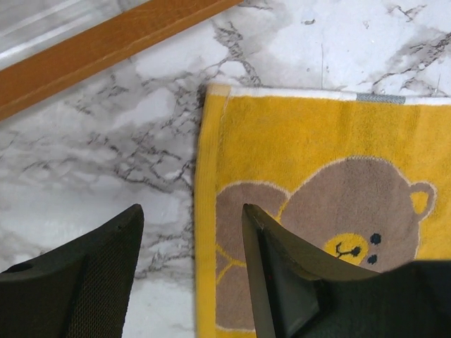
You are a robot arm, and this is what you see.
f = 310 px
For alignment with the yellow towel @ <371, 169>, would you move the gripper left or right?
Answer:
Right for the yellow towel @ <371, 169>.
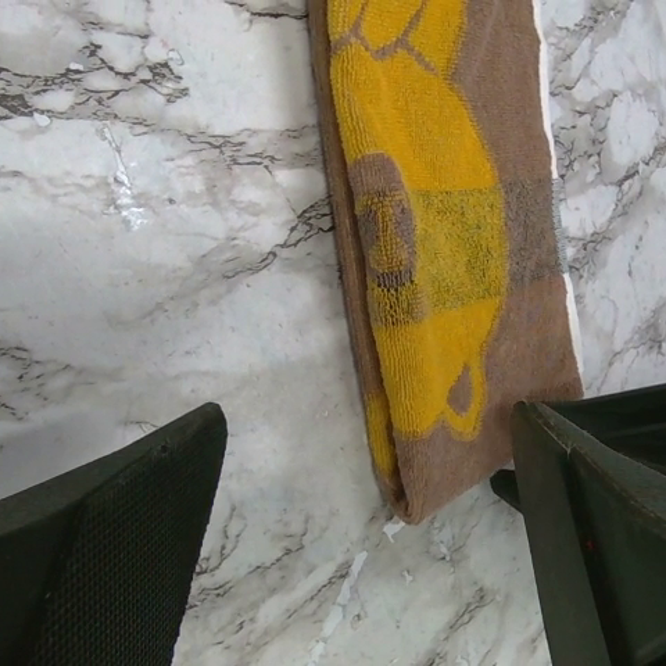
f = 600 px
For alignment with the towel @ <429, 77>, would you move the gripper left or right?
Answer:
Right for the towel @ <429, 77>.
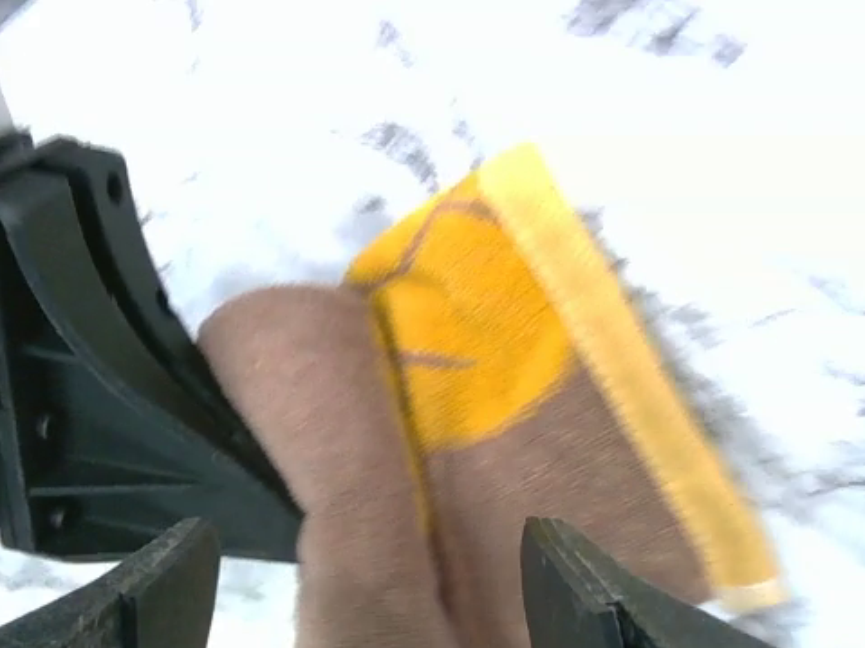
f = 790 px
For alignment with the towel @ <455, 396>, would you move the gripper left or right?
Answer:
Right for the towel @ <455, 396>.
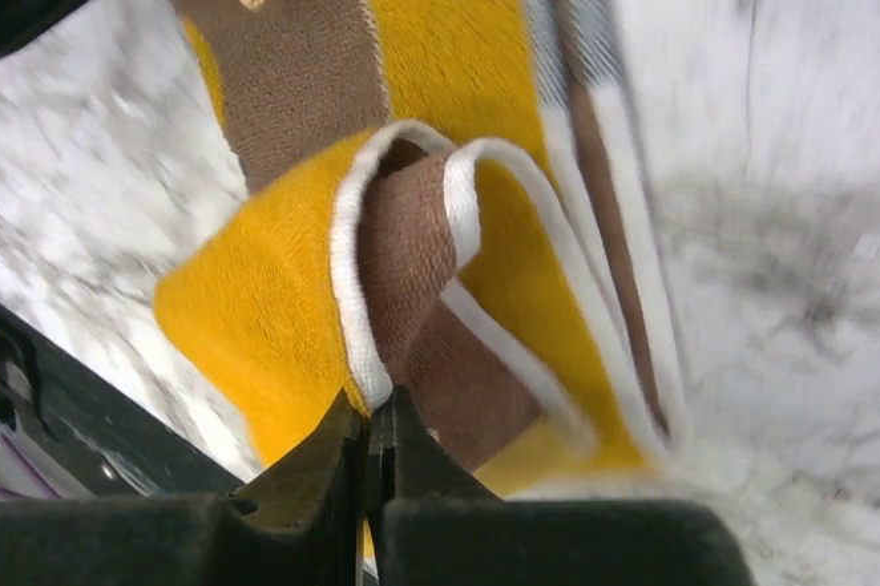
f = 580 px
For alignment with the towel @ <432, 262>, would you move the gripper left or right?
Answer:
Right for the towel @ <432, 262>.
